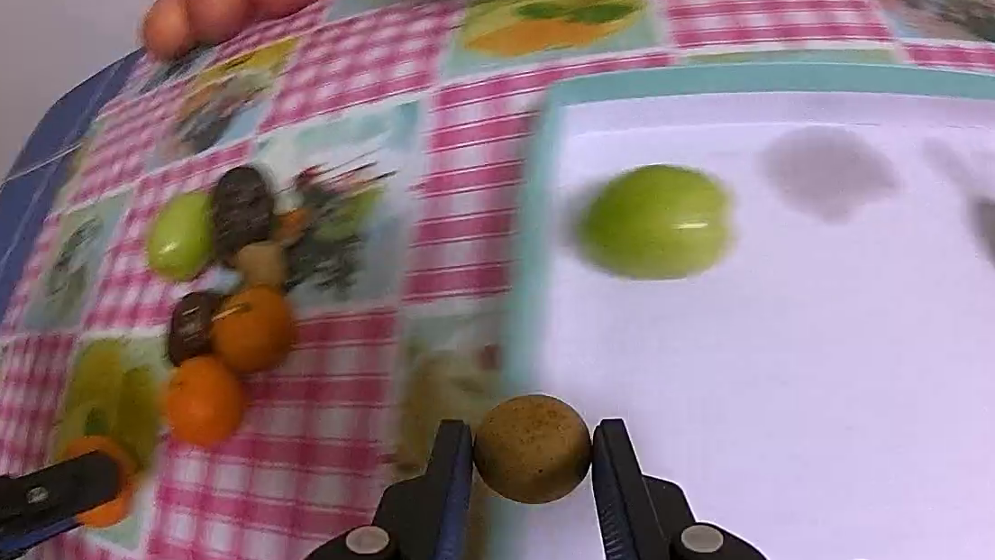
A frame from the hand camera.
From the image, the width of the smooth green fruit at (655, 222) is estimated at 0.05 m.
